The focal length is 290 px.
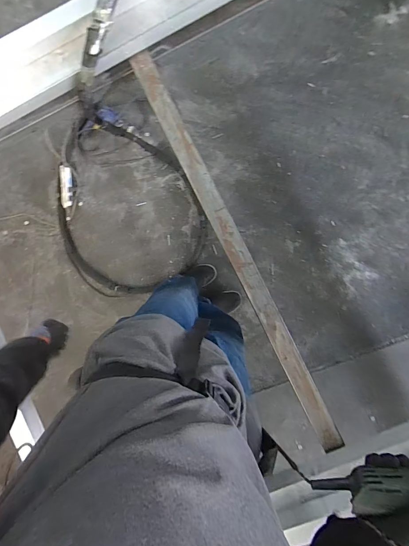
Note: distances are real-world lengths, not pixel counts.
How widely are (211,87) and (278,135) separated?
374mm

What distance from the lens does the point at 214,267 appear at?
1.372m

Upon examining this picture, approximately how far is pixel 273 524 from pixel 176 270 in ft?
3.681

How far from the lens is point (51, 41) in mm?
649

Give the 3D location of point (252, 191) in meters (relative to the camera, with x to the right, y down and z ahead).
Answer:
(0.215, -0.388, 1.332)

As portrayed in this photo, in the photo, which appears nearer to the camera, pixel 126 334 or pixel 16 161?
pixel 126 334

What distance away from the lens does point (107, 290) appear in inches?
54.36

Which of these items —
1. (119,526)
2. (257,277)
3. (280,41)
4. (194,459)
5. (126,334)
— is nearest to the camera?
(119,526)

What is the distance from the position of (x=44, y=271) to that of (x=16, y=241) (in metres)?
0.208

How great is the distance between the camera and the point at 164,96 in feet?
2.454

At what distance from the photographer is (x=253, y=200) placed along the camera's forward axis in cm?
134.6

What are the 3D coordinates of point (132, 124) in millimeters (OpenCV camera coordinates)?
(-326, -673, 1216)

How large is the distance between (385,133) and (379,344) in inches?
36.43

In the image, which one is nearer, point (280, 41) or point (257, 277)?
point (257, 277)

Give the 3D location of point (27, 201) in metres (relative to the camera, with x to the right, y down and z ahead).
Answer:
(-0.859, -0.356, 1.322)

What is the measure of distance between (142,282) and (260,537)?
3.794 feet

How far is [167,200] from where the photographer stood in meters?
1.324

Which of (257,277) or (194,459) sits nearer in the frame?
(194,459)

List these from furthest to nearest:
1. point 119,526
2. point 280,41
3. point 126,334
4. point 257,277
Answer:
1. point 280,41
2. point 257,277
3. point 126,334
4. point 119,526

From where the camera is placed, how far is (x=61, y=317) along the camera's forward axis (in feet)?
4.544

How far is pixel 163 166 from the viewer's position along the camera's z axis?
1.292 metres

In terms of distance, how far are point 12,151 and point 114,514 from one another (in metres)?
1.516

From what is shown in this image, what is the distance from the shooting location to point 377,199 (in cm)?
133.7
